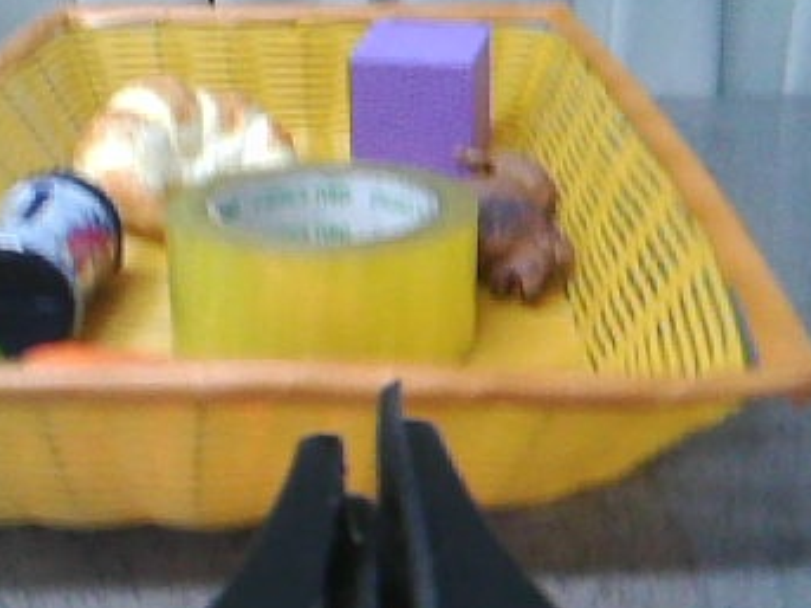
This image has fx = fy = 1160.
end effector approach distance the yellow tape roll: 23 centimetres
the yellow basket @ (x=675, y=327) camera range: 35 centimetres
the yellow basket left/right from fingers: right by 9 centimetres
